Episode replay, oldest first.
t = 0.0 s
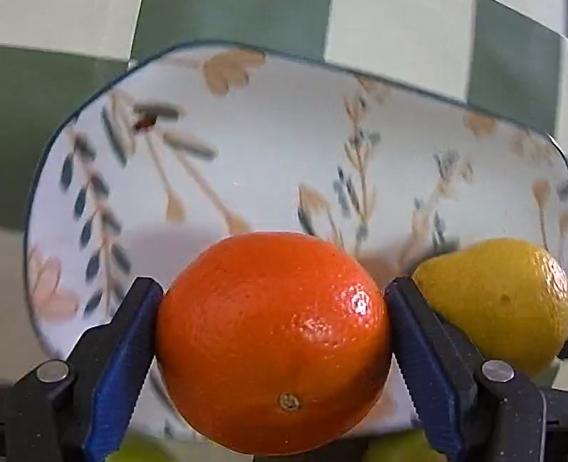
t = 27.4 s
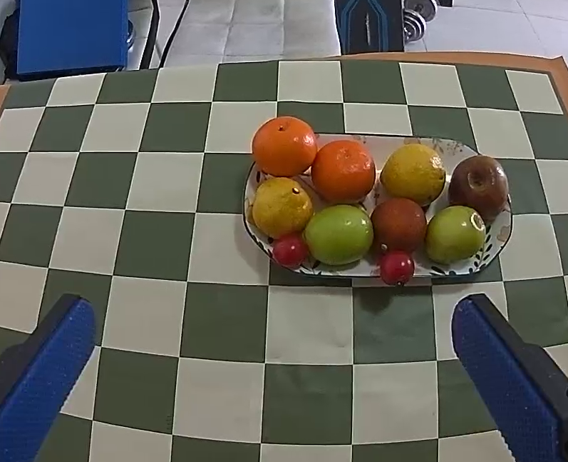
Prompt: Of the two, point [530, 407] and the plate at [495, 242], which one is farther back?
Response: the plate at [495, 242]

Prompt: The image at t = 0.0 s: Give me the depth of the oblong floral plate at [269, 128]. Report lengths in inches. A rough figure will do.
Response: roughly 6 in

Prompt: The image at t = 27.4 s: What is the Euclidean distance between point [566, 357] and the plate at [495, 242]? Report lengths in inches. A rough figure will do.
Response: roughly 6 in

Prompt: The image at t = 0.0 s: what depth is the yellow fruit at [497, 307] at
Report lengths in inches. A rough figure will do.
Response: roughly 5 in

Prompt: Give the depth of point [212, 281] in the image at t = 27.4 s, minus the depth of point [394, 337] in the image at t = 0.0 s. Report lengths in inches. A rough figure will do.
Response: 12 in

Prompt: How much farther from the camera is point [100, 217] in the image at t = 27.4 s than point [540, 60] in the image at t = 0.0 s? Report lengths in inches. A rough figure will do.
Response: 9 in

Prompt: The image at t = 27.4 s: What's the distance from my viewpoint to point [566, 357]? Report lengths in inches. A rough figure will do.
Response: roughly 14 in

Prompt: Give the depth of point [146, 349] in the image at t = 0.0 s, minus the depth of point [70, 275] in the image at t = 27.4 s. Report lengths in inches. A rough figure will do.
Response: -12 in

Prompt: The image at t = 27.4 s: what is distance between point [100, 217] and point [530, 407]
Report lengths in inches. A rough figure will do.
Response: roughly 17 in

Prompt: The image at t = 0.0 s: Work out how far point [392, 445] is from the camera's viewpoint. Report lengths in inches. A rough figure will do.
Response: roughly 8 in

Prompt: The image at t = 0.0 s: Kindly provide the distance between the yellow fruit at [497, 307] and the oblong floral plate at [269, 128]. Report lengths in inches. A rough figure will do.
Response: roughly 4 in

